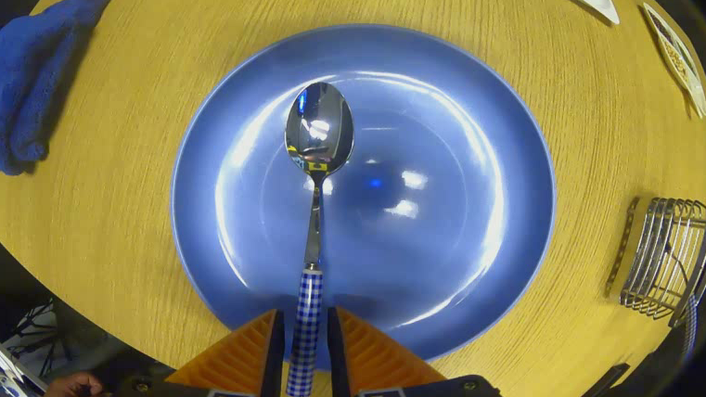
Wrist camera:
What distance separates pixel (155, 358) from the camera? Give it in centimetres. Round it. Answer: 17 centimetres
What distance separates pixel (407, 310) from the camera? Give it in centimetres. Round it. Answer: 16 centimetres
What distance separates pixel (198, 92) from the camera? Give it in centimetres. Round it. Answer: 16 centimetres
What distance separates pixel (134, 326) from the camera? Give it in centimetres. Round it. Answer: 17 centimetres
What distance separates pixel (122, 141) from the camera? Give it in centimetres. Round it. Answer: 16 centimetres
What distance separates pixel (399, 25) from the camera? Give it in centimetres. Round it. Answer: 16 centimetres
